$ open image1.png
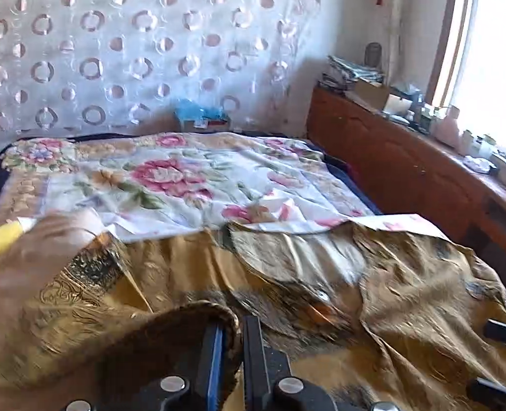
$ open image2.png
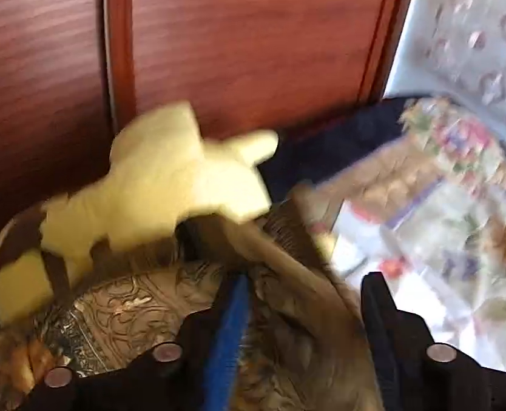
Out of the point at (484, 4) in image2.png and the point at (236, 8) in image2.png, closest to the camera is the point at (236, 8) in image2.png.
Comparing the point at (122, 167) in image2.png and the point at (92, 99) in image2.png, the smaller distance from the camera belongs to the point at (122, 167) in image2.png.
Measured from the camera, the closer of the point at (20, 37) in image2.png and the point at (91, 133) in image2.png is the point at (20, 37) in image2.png.
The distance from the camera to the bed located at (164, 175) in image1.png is one hundred two centimetres.
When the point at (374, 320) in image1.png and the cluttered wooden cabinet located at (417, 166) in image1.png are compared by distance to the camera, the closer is the point at (374, 320) in image1.png.
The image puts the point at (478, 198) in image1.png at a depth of one hundred thirteen centimetres.
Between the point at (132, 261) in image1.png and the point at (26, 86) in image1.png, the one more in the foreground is the point at (132, 261) in image1.png.
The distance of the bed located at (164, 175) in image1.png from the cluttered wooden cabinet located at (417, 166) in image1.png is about one hundred twenty-six centimetres.
